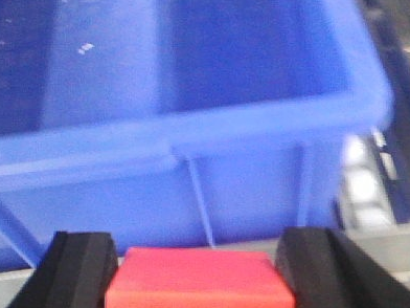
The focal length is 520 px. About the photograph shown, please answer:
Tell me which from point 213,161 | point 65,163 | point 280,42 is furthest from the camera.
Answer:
point 280,42

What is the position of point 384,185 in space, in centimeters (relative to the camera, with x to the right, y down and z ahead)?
(15.7, 2.8, 46.3)

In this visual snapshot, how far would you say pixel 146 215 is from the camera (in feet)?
1.192

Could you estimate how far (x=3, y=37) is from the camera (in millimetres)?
585

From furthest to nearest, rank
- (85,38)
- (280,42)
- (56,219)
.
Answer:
(85,38) → (280,42) → (56,219)

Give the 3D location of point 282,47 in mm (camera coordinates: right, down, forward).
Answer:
(78, -106, 514)

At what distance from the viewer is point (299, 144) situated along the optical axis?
1.034ft

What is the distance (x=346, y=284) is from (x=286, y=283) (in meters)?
0.010

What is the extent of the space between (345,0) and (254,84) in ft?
0.665

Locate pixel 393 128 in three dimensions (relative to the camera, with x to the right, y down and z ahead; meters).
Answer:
(0.177, -0.025, 0.493)

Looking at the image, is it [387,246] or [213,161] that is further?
[387,246]

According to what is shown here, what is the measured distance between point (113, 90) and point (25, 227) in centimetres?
19.8

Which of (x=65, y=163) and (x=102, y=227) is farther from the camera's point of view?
(x=102, y=227)

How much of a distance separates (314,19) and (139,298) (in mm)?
295

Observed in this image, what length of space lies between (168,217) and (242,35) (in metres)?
0.258

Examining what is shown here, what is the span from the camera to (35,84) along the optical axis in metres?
0.539

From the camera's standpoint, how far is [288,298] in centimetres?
9.0

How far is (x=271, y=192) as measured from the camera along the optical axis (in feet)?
1.185

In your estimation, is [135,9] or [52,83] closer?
[52,83]

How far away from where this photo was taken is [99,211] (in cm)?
35.4

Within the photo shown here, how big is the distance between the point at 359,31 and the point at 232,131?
9.6 centimetres

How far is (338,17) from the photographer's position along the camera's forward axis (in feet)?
0.993

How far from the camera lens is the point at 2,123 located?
0.512 meters
